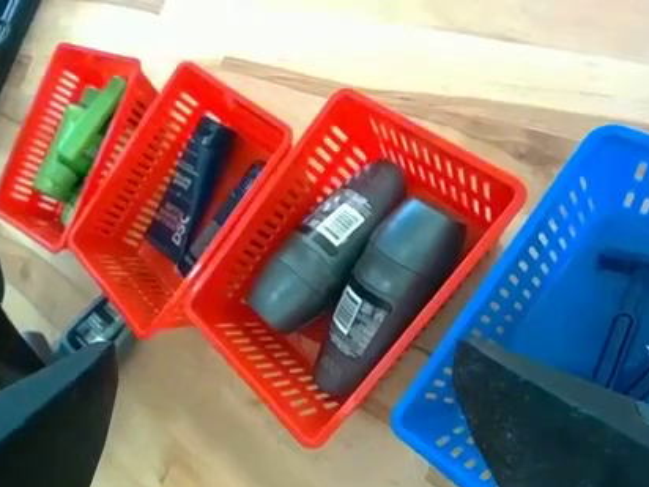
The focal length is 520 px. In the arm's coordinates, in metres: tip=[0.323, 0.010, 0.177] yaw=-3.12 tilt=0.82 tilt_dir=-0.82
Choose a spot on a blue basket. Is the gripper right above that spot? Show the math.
Blue basket: at (630, 300)
Spot straight below the gripper: (486, 386)
Error right in the picture ~ 0.064 m
Error up in the picture ~ 0.035 m
Picture right, in the arm's axes = (cos(yaw), sin(yaw)) = (cos(-3.12), sin(-3.12)) = (-1.000, -0.022)
Picture up, in the arm's axes = (-sin(yaw), cos(yaw)) = (0.022, -1.000)
Move = error right * picture right + error up * picture up = 0.064 * (-1.000, -0.022) + 0.035 * (0.022, -1.000) = (-0.063, -0.036) m
Goal = tip + move = (0.323, 0.010) + (-0.063, -0.036) = (0.260, -0.026) m
Length of the move = sqrt((-0.063)**2 + (-0.036)**2) = 0.073 m
Lined up (within 0.02 m)? 0.073 >= 0.02, so no
